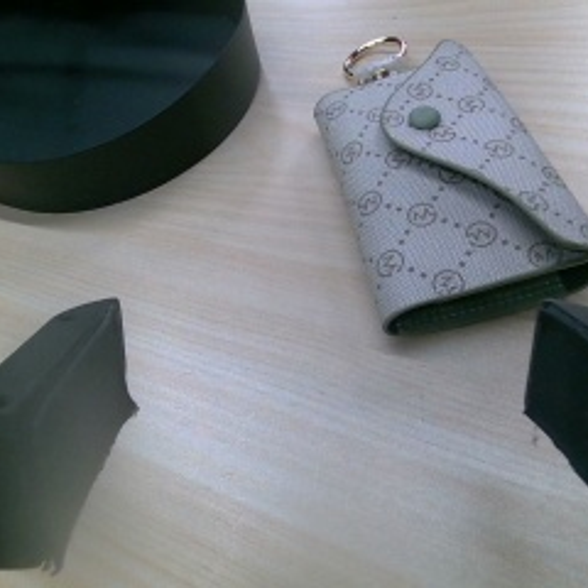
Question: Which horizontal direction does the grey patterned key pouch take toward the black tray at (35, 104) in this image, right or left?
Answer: left

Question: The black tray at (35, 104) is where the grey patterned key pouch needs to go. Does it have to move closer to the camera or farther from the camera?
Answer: farther

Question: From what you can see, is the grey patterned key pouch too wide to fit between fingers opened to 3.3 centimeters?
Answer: yes

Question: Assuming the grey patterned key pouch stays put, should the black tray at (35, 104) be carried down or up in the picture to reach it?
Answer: down

